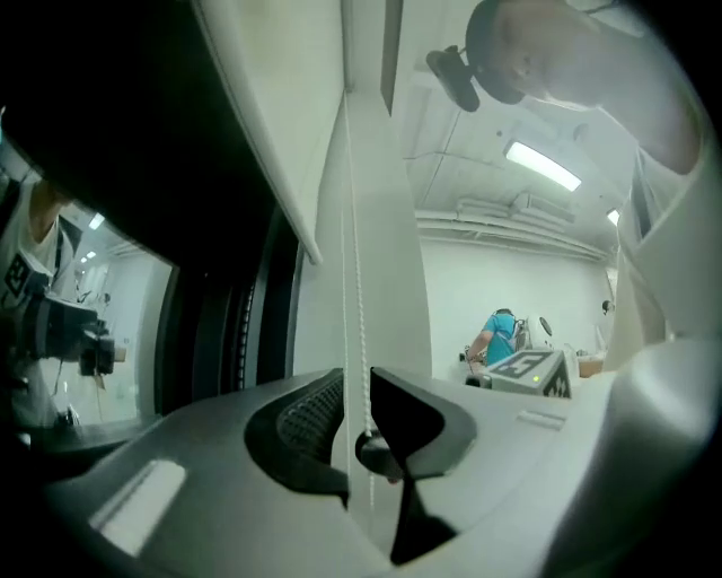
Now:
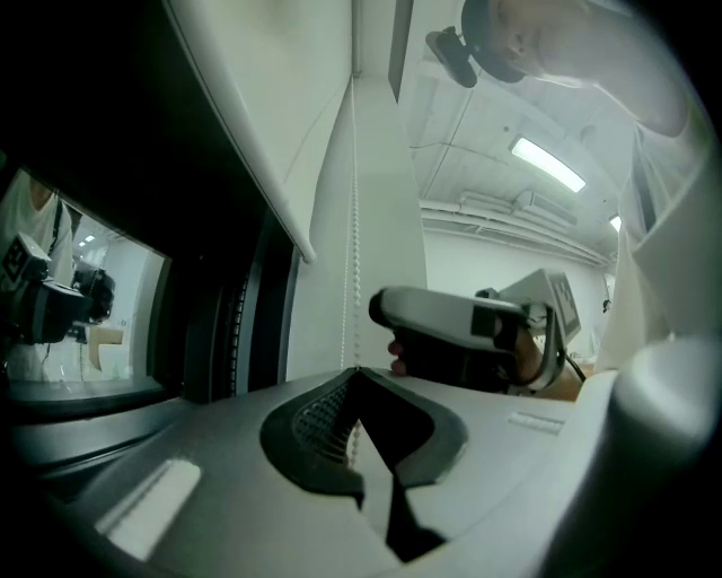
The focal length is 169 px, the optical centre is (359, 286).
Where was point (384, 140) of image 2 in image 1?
[379, 157]
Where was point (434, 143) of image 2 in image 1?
[429, 153]
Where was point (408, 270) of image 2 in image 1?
[409, 297]
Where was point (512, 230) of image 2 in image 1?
[510, 234]
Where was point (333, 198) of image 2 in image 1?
[329, 222]
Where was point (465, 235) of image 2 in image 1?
[463, 241]
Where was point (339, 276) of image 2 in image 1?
[338, 306]
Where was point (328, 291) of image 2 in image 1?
[328, 322]
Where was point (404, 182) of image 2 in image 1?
[401, 202]
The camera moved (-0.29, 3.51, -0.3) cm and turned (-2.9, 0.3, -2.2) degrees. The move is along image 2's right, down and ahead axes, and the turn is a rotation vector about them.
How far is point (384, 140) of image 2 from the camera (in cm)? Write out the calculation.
In image 1: (379, 157)
Lens distortion: too large to triangulate
Estimated depth ≈ 39.1 cm
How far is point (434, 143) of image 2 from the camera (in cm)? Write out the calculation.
In image 1: (429, 153)
Lens distortion: too large to triangulate
Estimated depth ≈ 128.5 cm
